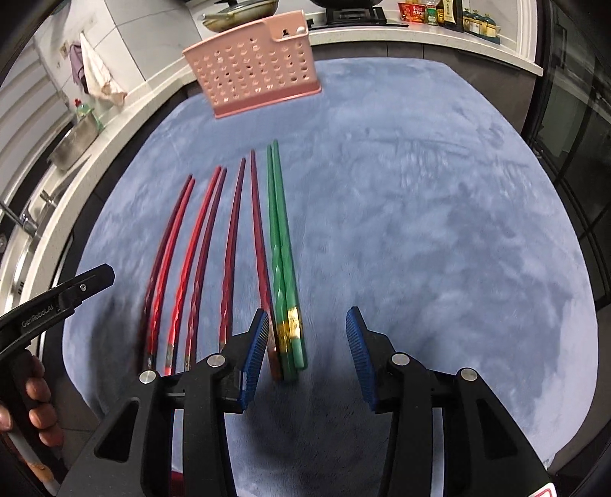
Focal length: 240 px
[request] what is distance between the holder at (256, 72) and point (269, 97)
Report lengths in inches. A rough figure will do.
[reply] 2
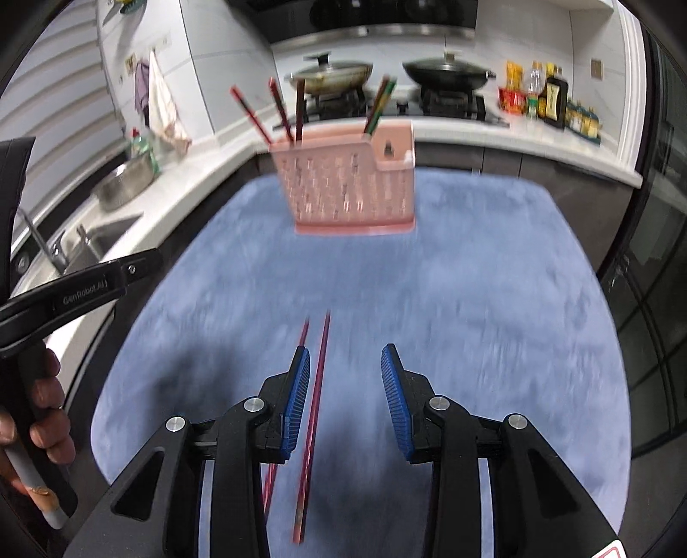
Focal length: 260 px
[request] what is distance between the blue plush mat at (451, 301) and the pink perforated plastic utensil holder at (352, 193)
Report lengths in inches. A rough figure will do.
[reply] 7
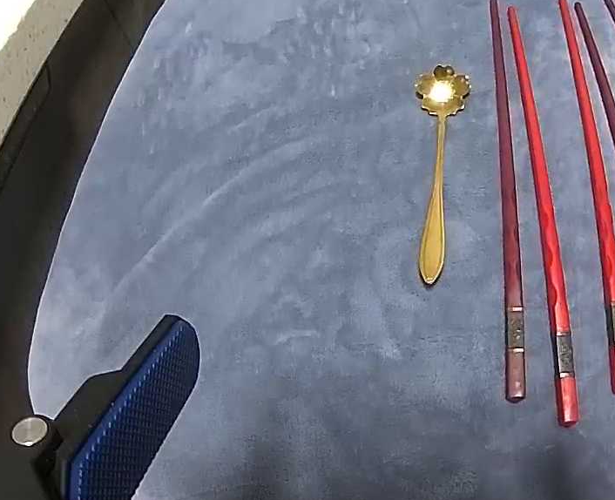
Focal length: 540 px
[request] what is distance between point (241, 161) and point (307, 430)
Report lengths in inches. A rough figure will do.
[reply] 6
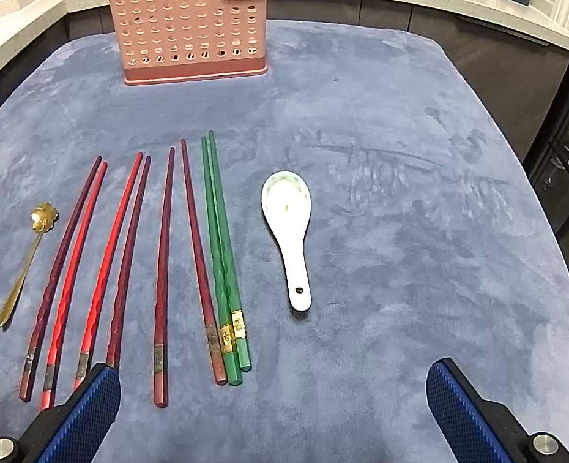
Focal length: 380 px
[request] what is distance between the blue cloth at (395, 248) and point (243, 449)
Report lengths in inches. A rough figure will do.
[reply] 7
